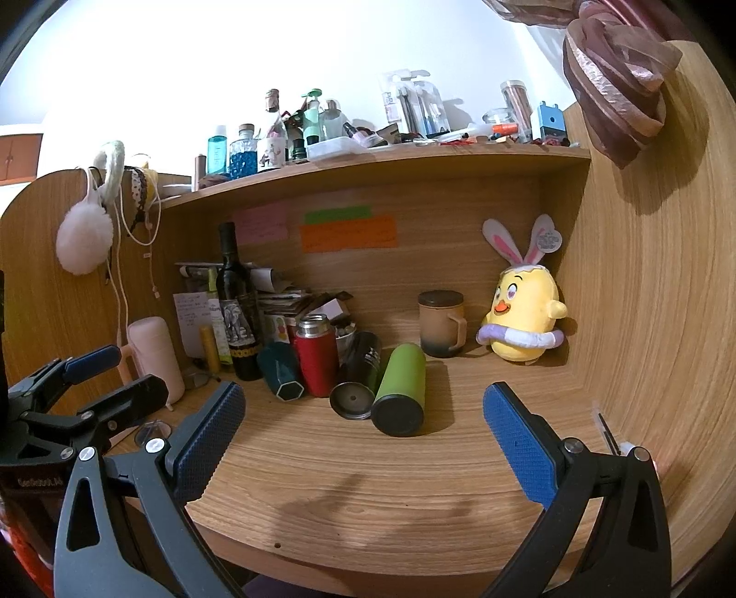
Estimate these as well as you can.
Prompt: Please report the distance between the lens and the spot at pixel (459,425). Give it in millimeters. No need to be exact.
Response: 336

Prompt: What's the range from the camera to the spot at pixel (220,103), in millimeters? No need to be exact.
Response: 562

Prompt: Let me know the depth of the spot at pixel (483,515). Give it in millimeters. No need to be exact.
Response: 195

